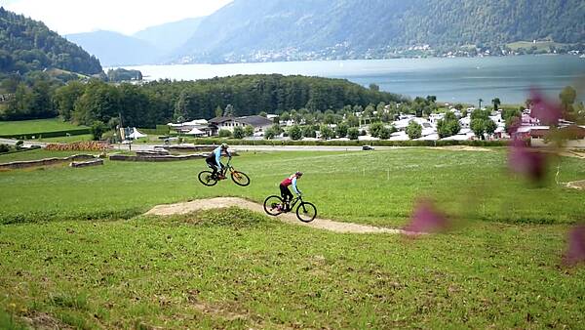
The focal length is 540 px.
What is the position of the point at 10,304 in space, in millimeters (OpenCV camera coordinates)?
(-5558, 2736, 10656)

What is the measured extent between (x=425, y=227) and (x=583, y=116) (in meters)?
0.93

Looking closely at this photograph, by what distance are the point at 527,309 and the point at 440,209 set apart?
39.7ft

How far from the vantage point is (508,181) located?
2680 millimetres

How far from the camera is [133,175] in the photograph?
159 ft

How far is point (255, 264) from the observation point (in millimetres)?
17078

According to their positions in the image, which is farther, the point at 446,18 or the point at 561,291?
the point at 561,291

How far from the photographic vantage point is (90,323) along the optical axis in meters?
11.1

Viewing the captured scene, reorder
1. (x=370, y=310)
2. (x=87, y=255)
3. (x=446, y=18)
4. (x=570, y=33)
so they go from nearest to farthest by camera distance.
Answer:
(x=570, y=33), (x=446, y=18), (x=370, y=310), (x=87, y=255)

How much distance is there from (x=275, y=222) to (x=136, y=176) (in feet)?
89.2

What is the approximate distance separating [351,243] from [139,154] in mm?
48029

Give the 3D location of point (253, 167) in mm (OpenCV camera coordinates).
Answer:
(-3753, 232, 51438)

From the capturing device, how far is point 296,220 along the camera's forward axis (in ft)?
81.1

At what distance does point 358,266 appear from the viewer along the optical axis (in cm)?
1686

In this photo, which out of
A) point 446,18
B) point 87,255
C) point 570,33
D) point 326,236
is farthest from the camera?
point 326,236

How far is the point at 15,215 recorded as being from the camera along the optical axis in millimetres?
26969

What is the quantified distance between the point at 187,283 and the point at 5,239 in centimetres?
889

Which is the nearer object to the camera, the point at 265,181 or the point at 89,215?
the point at 89,215

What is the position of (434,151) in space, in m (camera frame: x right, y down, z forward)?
(15.49, -1.44, 59.09)

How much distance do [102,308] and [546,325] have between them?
10308mm

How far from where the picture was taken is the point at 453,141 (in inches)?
2781

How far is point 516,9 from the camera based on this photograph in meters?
4.95

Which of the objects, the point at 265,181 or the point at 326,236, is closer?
the point at 326,236
